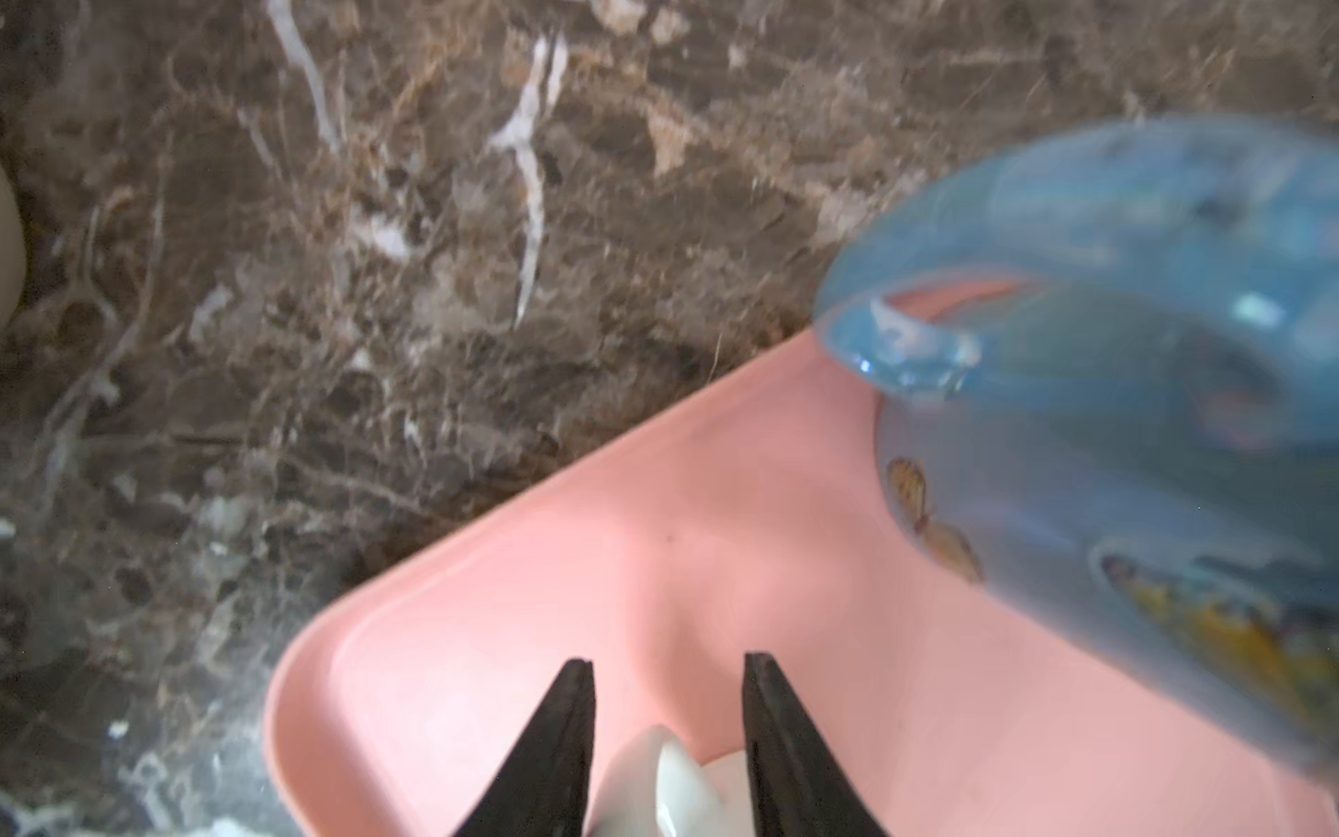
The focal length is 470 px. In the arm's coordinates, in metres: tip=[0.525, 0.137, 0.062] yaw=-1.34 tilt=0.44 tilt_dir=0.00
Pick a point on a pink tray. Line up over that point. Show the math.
Pink tray: pixel (713, 542)
Where the gripper would land: (648, 593)
Error right in the image ~ 0.018 m
Error up in the image ~ 0.013 m
Image right, in the arm's axes = (cos(yaw), sin(yaw)) = (cos(-1.34), sin(-1.34)) = (0.229, -0.973)
Image up, in the arm's axes = (-sin(yaw), cos(yaw)) = (0.973, 0.229)
Move = error right * image right + error up * image up = 0.018 * (0.229, -0.973) + 0.013 * (0.973, 0.229) = (0.017, -0.015) m
New position = tip + move = (0.525, 0.137) + (0.017, -0.015) = (0.542, 0.122) m
Distance to move = sqrt(0.017**2 + (-0.015)**2) = 0.023 m
Lined up already (within 0.02 m)? 0.023 >= 0.02, so no
